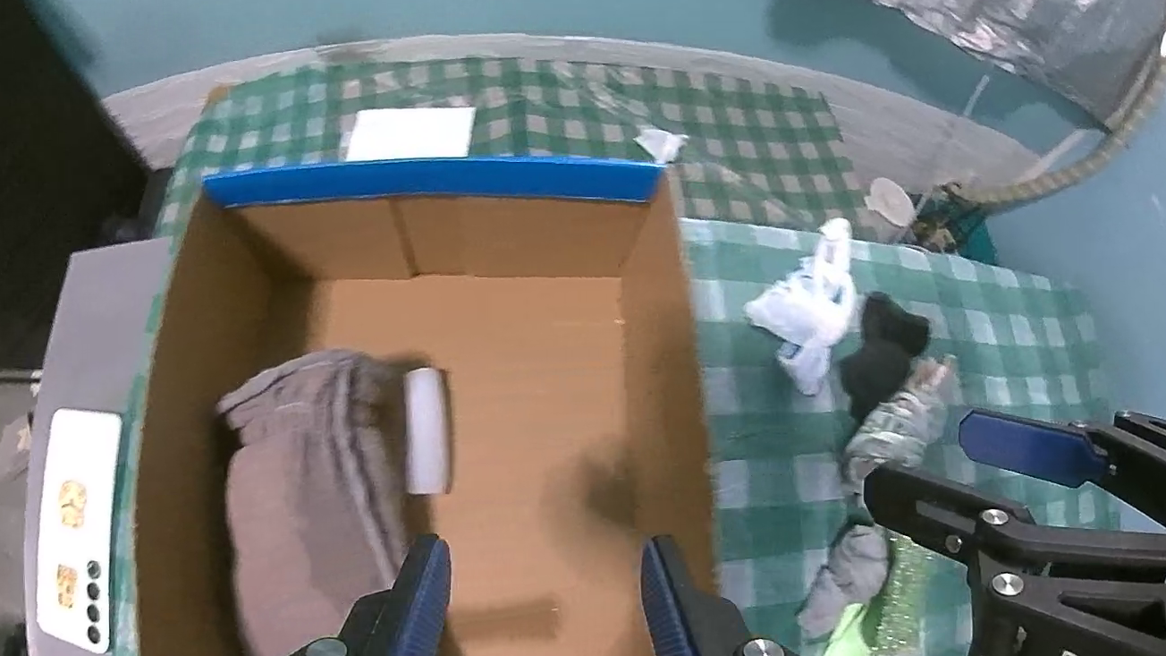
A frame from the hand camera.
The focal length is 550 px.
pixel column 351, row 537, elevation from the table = 0.043m
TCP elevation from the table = 0.162m
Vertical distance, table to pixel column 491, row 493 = 0.000m
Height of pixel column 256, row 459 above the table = 0.064m
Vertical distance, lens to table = 0.297m
